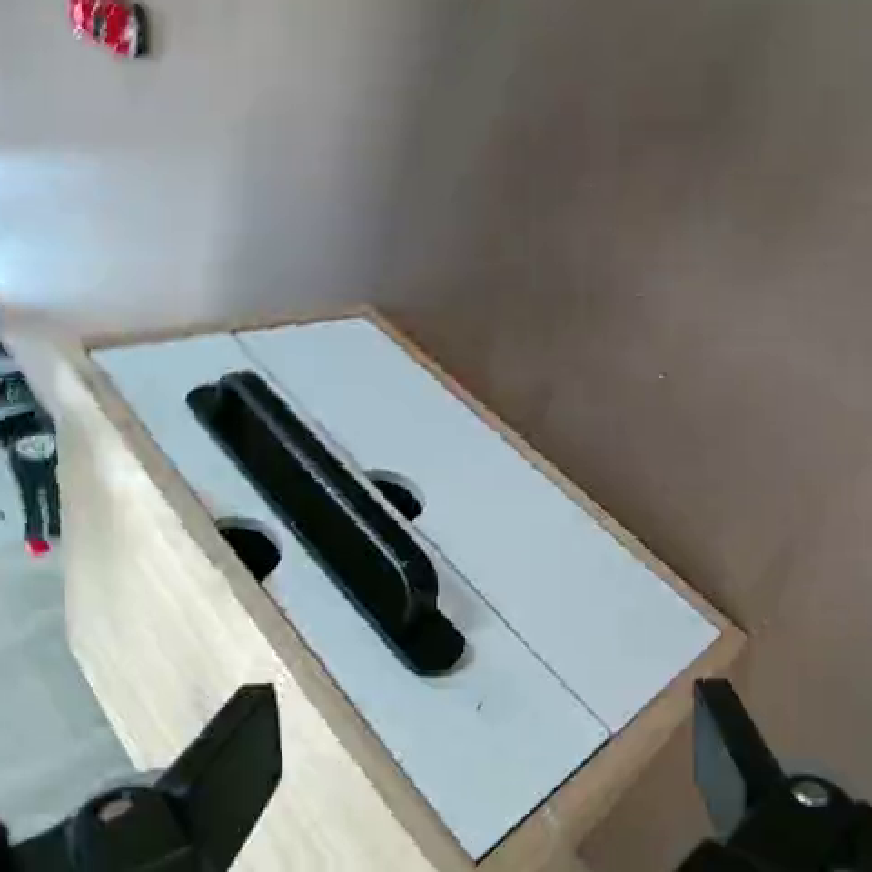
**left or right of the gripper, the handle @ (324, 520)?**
left

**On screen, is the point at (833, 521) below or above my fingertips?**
above

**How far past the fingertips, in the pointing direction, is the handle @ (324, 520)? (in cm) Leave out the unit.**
16.1

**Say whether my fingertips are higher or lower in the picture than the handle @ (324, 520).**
lower

